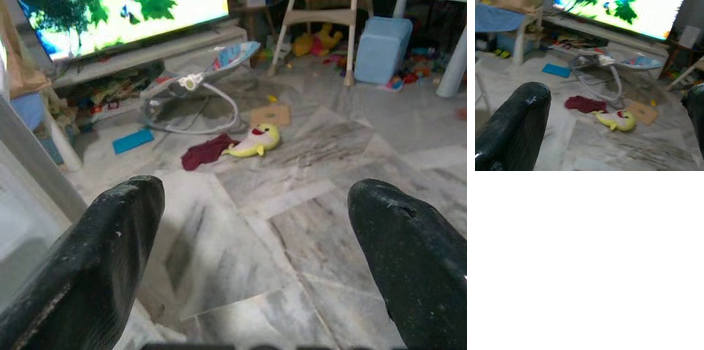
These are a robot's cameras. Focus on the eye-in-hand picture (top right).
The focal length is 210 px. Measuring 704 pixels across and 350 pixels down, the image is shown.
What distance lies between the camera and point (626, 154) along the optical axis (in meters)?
1.148

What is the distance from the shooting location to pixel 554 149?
107.4cm

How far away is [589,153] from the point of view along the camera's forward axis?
1.106 m

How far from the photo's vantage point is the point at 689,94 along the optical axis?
94 millimetres

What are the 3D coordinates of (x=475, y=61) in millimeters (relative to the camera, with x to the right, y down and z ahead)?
(-469, -100, 896)

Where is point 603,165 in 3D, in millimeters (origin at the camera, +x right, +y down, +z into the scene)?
(69, 401, 1058)

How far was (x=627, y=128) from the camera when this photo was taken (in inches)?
49.63

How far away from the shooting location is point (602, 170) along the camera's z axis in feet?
3.395

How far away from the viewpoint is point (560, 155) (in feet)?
3.454

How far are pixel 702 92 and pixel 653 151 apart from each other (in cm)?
123.1

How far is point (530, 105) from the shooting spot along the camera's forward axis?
0.257 ft

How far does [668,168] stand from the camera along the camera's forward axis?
1.134m

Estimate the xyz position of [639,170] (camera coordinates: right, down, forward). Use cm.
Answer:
(25.6, 44.0, 107.7)
